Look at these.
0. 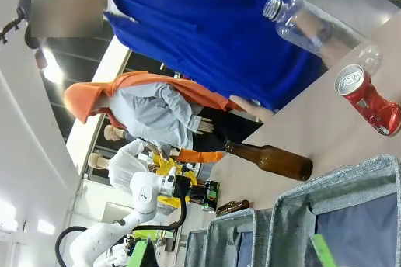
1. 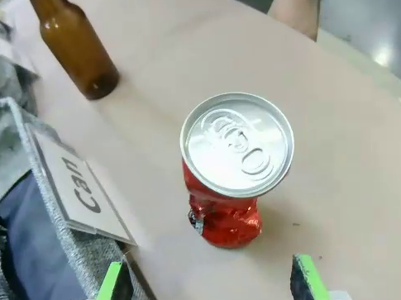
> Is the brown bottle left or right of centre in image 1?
left
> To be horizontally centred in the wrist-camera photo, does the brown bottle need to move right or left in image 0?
left
